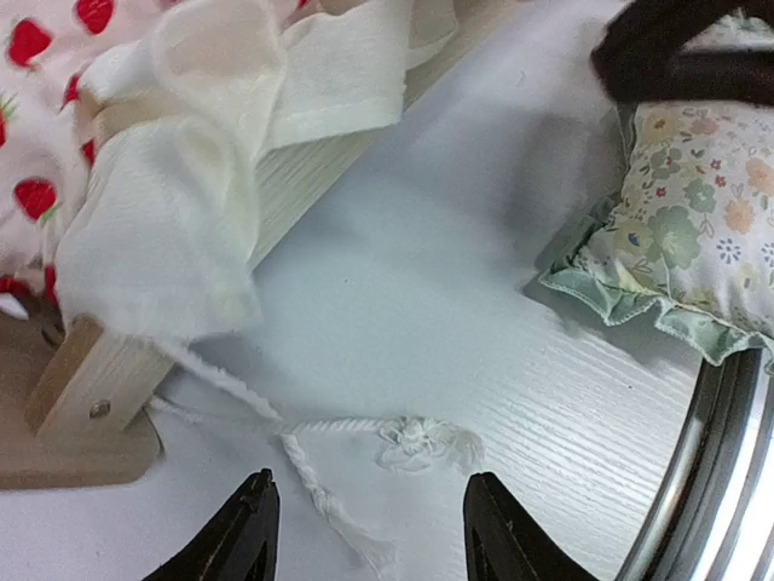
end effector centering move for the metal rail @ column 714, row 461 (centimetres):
15.4 right, 4.1 down
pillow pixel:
column 703, row 231
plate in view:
No
